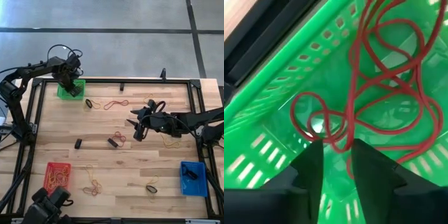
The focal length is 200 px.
Input: Estimate the camera's range to the green basket at pixel (276, 130). Use a full sentence.
Output: From the lens, the green basket at pixel (276, 130) is about 13.9 centimetres away.
Input: Okay, the spot at (419, 195) versus the spot at (352, 87): which one's closer to the camera? Use a full sentence.
Output: Of the spot at (419, 195) and the spot at (352, 87), the lower depth value goes to the spot at (419, 195).
Input: What's the camera depth reading for the spot at (361, 61)? Use a full sentence.
Output: The distance from the camera to the spot at (361, 61) is 12.4 centimetres.
Input: Find the distance between the spot at (371, 52) and the camera. Use a full sentence.
Output: The spot at (371, 52) appears at a camera distance of 12.1 centimetres.
Input: Please compare the spot at (429, 178) and the spot at (315, 162) and say which is nearer to the camera. Use a full sentence.
Output: The nearer to the camera, of the spot at (429, 178) and the spot at (315, 162), is the spot at (315, 162).
Input: Let me check the distance from the green basket at pixel (276, 130) to the spot at (294, 20). Use a full sentence.
Output: The green basket at pixel (276, 130) and the spot at (294, 20) are 7.2 centimetres apart.
